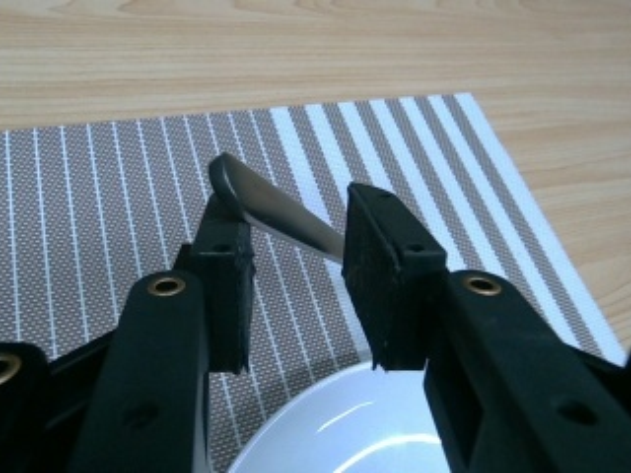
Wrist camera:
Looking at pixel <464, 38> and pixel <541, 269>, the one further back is pixel <464, 38>.
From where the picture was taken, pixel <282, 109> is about 256mm away.
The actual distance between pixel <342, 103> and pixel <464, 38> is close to 139mm.
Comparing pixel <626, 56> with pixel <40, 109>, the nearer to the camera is pixel <40, 109>.
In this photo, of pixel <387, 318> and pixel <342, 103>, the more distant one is pixel <342, 103>.
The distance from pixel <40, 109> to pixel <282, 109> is 132mm.
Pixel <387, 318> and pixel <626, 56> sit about 436mm from each other.
